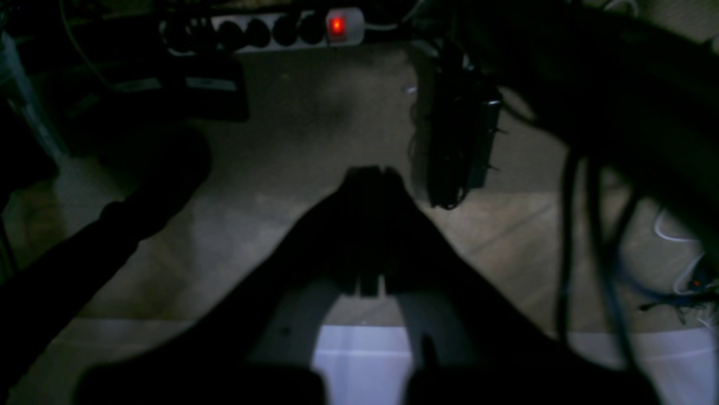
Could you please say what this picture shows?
It is a dim view of a grey-brown surface with dark cables and objects around it, a dark gripper-like shape at the bottom, and a strip with a glowing part at the top.
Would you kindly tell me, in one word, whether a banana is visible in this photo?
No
Would you say the spot at pixel (301, 152) or the spot at pixel (136, 301) is farther from the camera?
spot at pixel (136, 301)
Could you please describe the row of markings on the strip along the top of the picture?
It has a row of dark, round spots along a lighter surface.
distance from camera to the spot at pixel (89, 168), in cm? Leave out the unit.
75.3
What distance is the red light near (337, 25) from the camera at, in cm? Leave out the unit.
45.0
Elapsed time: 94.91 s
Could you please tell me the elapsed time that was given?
94.91 seconds
